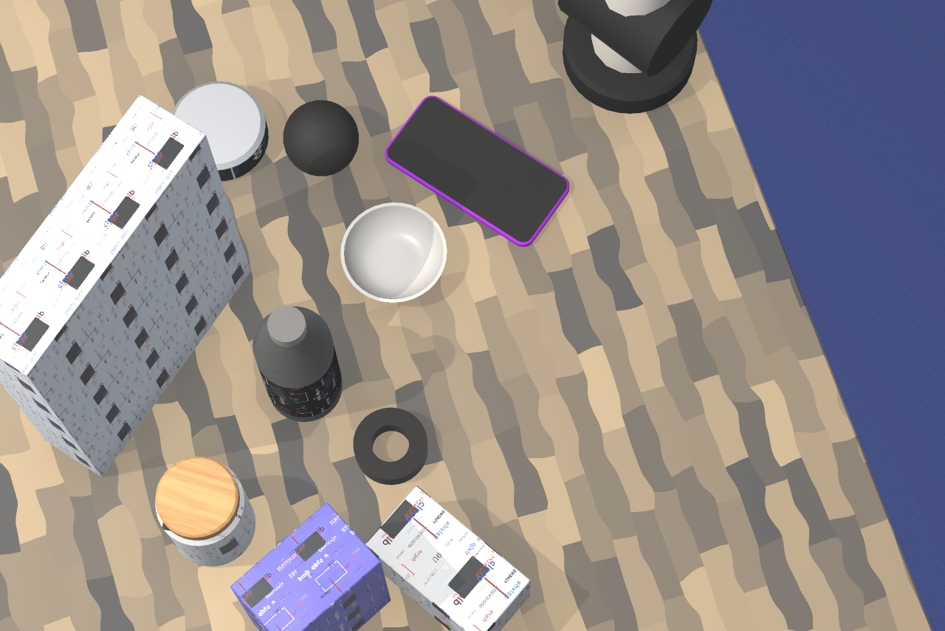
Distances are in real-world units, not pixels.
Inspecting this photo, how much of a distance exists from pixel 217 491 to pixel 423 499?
16.7 cm

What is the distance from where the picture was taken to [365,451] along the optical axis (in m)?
1.768

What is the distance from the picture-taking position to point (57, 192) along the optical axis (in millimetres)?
1865

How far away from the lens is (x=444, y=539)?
1.692m

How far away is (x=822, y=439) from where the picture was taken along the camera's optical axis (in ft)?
5.862

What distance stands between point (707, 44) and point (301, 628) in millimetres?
1325

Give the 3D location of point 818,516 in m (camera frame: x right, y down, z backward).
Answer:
(0.291, 0.169, -1.766)

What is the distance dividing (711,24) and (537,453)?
42.01 inches

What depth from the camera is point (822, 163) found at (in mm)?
2636

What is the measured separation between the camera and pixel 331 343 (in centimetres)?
169.2

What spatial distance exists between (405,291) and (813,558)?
16.39 inches

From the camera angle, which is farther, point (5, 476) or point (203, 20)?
point (203, 20)

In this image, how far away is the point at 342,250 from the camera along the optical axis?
5.954ft

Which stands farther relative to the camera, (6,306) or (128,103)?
(128,103)

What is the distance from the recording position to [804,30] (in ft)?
8.838

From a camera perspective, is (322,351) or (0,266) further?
(0,266)

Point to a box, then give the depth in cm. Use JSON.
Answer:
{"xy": [314, 580], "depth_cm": 159.0}

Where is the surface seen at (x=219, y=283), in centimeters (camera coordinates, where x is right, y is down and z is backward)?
(-21.4, -2.7, -177.8)

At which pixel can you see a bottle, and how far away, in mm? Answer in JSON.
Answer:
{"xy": [298, 363], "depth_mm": 1670}
